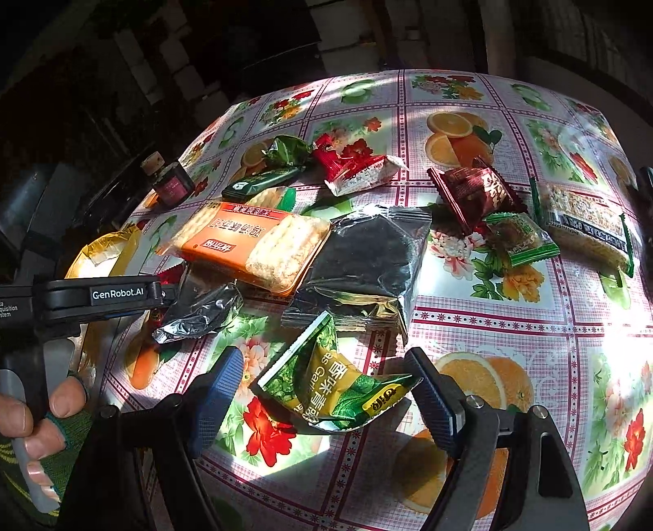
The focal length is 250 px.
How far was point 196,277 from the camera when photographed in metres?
0.17

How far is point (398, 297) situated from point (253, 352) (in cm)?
9.5

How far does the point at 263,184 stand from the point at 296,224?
0.285 feet

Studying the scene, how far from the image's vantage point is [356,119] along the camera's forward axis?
0.25m

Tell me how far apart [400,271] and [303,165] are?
17.2 cm

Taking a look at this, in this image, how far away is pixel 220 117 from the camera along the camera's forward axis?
0.47 metres

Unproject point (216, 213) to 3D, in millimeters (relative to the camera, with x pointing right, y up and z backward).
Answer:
(-84, 54, -180)

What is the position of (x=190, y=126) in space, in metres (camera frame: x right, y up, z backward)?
(-1.537, 1.802, -2.204)

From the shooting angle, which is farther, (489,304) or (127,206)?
(127,206)

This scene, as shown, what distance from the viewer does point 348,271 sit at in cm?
13.4

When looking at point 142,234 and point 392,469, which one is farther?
point 142,234

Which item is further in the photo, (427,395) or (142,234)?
(142,234)

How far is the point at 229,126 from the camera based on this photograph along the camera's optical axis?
40.7cm

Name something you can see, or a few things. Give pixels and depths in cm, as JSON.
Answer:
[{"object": "fruit-print tablecloth", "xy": [509, 310], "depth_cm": 11.7}, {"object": "crumpled green-and-yellow foil snack packet", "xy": [333, 387], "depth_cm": 9.8}]

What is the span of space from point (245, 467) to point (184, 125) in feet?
10.58

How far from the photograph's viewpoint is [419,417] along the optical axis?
0.10 meters

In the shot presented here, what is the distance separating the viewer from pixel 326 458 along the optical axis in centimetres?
10.5

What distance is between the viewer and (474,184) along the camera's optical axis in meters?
0.14
